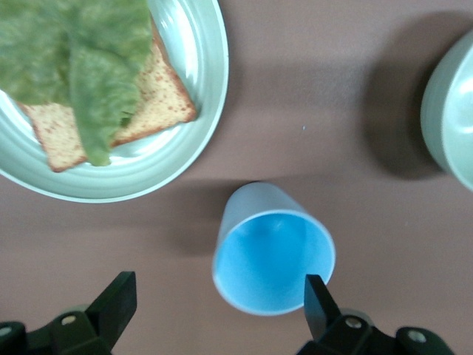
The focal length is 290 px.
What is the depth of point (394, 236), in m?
0.277
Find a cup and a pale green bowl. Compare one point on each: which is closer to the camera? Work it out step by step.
Cup: pixel (271, 243), depth ≈ 25.2 cm
Pale green bowl: pixel (447, 101), depth ≈ 18.1 cm
Depths: 18.1 < 25.2
Answer: pale green bowl
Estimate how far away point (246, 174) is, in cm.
24.6
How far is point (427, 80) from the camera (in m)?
0.231
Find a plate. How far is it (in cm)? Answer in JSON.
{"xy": [145, 164], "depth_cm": 23.0}
